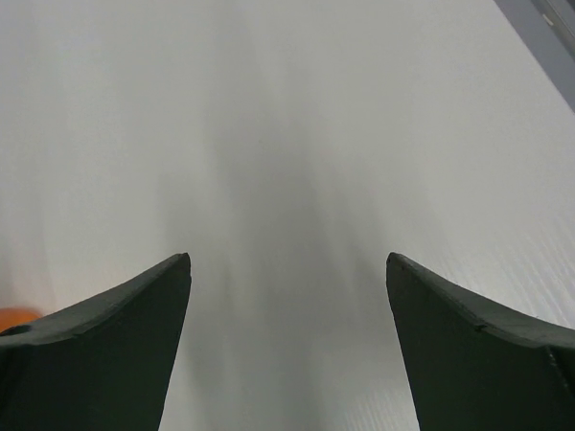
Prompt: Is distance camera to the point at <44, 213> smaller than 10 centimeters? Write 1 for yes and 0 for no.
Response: 0

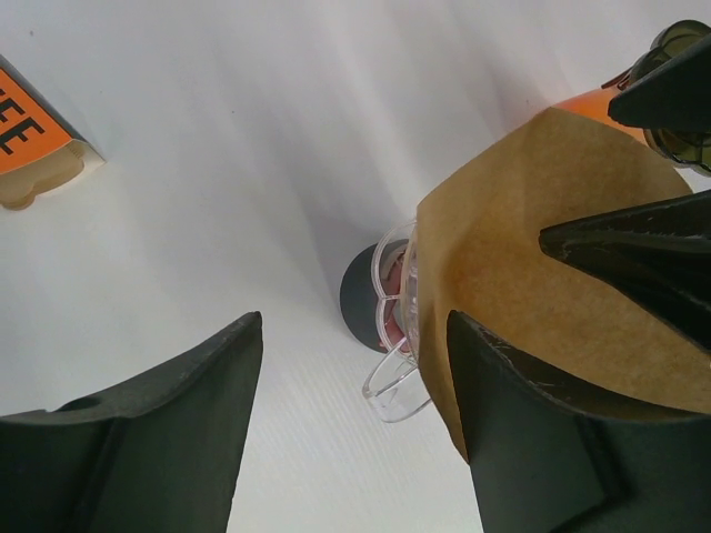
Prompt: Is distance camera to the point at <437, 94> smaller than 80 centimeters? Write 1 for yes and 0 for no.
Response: 1

